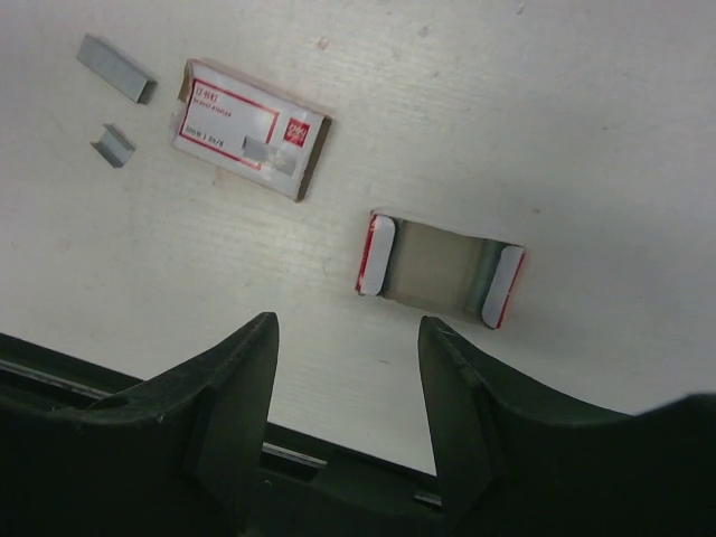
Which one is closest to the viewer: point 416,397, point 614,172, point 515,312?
point 614,172

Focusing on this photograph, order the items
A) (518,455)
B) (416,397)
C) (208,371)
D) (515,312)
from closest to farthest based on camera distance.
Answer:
1. (518,455)
2. (208,371)
3. (515,312)
4. (416,397)

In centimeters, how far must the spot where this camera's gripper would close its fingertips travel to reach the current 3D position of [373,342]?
7.3

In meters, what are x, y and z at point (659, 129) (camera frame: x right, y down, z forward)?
(0.121, -0.055, 0.174)

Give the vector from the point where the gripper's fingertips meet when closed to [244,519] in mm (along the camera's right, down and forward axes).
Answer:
(-24, 42, -44)

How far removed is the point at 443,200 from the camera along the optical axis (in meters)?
0.20

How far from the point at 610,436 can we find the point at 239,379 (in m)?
0.07

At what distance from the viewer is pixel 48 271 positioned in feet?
0.80

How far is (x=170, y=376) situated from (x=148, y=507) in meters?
0.03

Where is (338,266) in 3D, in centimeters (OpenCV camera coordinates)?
(-0.8, 0.0, 21.2)

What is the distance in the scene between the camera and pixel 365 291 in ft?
0.66

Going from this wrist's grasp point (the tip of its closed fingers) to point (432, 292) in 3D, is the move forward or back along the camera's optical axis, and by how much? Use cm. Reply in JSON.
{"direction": "forward", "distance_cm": 5.4}

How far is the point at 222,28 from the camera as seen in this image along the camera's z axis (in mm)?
195

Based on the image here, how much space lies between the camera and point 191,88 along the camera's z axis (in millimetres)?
192

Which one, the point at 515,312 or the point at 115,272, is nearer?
the point at 515,312

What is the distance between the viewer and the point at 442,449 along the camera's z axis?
0.11 m

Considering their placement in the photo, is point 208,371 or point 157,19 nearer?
point 208,371

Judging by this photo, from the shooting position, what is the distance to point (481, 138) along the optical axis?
0.611 ft

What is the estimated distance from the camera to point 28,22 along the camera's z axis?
0.691ft

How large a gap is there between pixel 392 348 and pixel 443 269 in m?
0.05

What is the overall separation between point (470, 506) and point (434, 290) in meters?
0.12

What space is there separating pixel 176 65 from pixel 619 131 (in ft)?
0.64

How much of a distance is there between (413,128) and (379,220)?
0.140ft

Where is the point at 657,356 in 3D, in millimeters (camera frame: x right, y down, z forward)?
(135, 40, 195)

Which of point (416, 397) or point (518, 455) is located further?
point (416, 397)

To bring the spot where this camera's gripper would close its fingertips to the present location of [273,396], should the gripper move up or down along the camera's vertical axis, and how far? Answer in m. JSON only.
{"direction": "down", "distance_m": 0.051}

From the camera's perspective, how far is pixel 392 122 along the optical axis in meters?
0.19
